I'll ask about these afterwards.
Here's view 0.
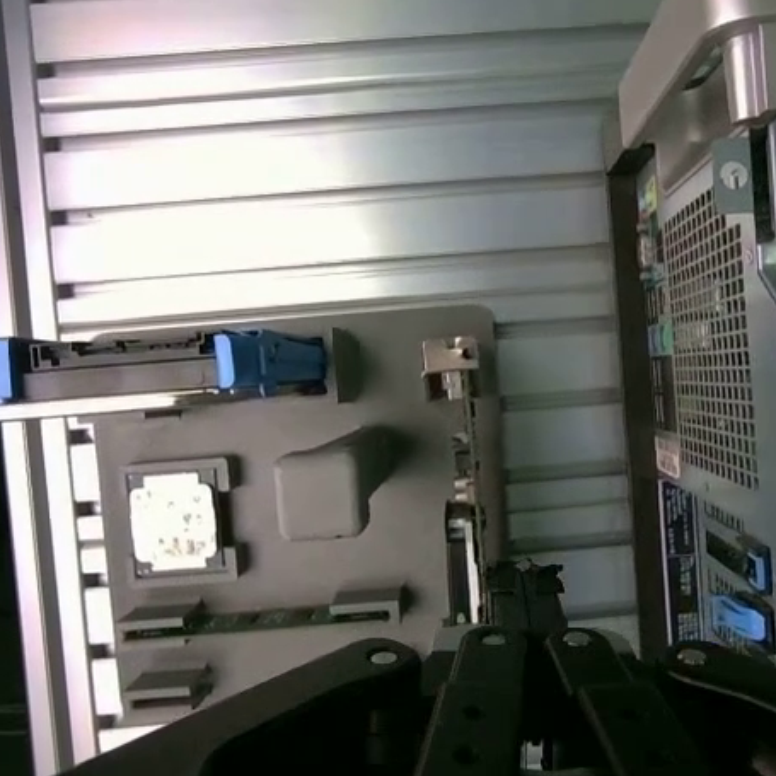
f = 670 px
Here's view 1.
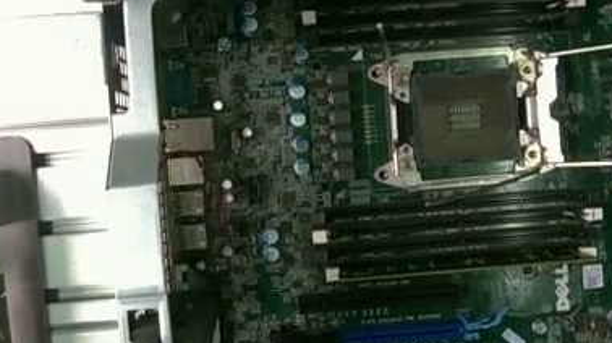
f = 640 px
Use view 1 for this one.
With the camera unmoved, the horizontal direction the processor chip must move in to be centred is left.
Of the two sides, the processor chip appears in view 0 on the left.
